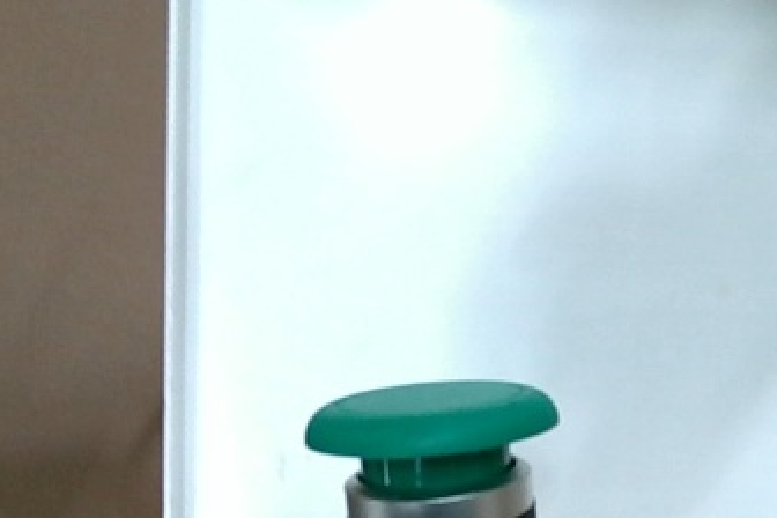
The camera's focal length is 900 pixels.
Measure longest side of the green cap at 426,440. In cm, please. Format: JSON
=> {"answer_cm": 3.2}
